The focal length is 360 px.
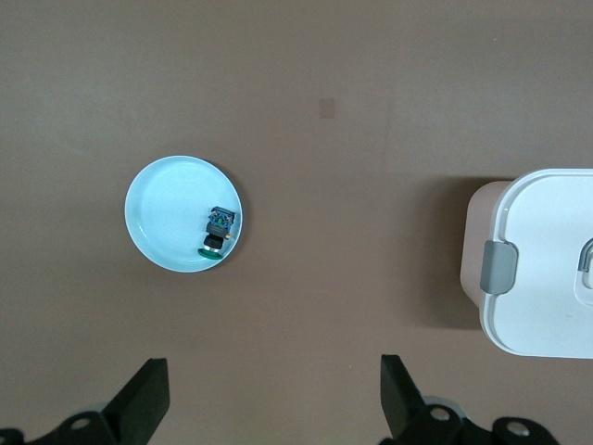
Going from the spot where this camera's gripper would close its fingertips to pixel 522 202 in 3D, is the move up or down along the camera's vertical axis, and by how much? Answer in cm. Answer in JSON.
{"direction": "up", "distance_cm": 9.0}

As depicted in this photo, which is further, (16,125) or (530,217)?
(16,125)

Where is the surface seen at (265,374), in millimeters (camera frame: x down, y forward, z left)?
(260, 630, 60)

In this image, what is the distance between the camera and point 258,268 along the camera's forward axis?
23.44 inches

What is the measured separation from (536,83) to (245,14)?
1.475ft

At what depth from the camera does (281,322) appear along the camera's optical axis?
24.08 inches

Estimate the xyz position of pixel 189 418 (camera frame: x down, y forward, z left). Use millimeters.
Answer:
(349, 648, 200)

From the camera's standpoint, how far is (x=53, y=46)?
537 mm

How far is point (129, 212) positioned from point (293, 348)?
0.351 meters

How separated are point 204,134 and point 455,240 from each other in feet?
1.427

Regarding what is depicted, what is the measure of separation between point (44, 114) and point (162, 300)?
0.347 metres

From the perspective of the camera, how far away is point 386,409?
139 mm

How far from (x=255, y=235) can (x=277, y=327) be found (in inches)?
6.51

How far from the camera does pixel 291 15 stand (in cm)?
52.5

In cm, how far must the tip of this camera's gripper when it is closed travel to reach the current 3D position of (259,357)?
49.2

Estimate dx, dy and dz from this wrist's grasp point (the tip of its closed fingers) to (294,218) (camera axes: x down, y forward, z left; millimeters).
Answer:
(-75, 415, -2)

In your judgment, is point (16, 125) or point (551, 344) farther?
point (16, 125)

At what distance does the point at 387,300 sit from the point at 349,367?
0.451 ft

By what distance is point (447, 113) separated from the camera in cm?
54.7

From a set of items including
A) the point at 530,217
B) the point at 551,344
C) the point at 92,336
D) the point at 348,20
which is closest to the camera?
the point at 530,217

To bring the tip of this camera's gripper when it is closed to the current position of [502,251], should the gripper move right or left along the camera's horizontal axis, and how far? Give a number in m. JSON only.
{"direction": "right", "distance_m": 0.254}

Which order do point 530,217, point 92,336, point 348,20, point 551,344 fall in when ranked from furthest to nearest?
1. point 92,336
2. point 348,20
3. point 551,344
4. point 530,217

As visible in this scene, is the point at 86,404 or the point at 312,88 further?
the point at 86,404

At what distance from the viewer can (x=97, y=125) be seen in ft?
1.828

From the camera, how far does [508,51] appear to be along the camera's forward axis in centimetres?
53.0

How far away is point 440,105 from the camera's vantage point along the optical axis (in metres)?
0.545

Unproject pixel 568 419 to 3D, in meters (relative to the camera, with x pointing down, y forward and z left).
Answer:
(0.343, 0.636, -0.479)
